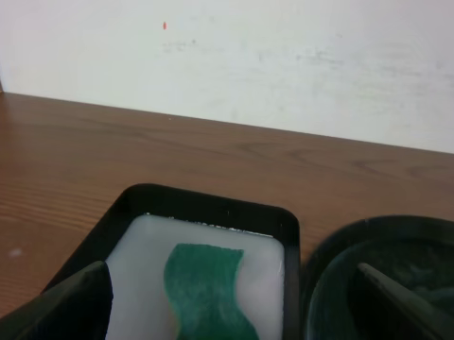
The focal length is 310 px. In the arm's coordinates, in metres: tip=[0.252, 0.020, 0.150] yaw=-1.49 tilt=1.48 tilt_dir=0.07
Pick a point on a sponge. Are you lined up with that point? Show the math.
Sponge: at (207, 287)
Spot straight below the gripper: below the picture
Offset right in the picture ≈ -0.004 m
Offset up in the picture ≈ 0.097 m
Picture right, in the arm's axes = (cos(yaw), sin(yaw)) = (cos(-1.49), sin(-1.49)) = (0.081, -0.997)
Picture up, in the arm's axes = (-sin(yaw), cos(yaw)) = (0.997, 0.081)
Move = offset right · picture right + offset up · picture up = -0.004 · (0.081, -0.997) + 0.097 · (0.997, 0.081) = (0.096, 0.012) m
Target = tip + move = (0.252, 0.020) + (0.096, 0.012) = (0.348, 0.032) m
Length of the move = √(0.096² + 0.012²) = 0.097 m
Lined up (within 0.02 m)? 0.097 ≥ 0.02, so no
